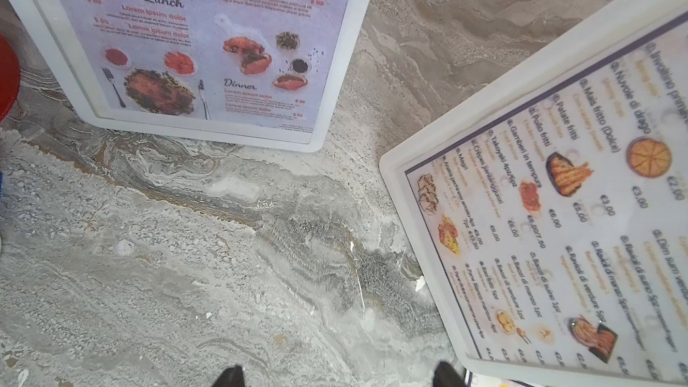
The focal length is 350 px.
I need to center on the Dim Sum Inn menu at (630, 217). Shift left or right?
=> Right
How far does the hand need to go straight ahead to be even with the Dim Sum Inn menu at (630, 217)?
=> 7.0 cm
